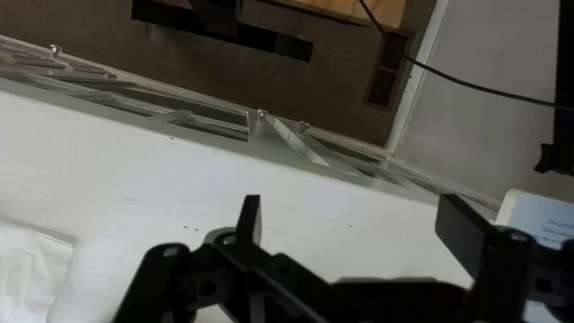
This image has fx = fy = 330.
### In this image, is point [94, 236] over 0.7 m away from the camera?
No.

